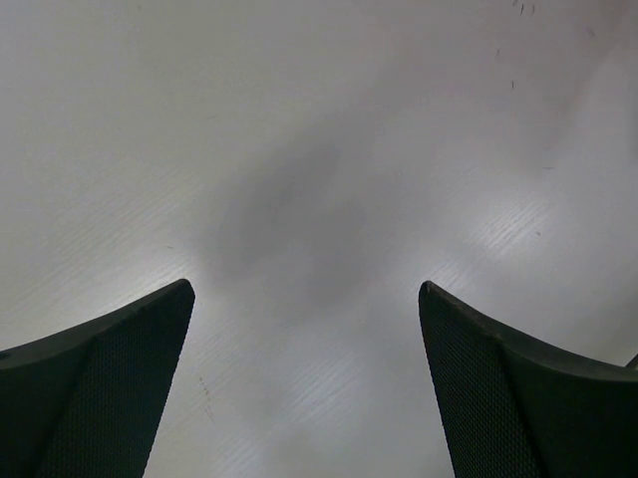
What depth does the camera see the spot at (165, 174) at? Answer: 331 mm.
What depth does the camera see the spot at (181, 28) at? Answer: 331 mm.
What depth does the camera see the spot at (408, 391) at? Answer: 384 mm.
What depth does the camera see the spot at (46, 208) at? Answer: 312 mm.
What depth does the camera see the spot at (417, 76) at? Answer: 379 mm.
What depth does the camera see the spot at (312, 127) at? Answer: 357 mm.
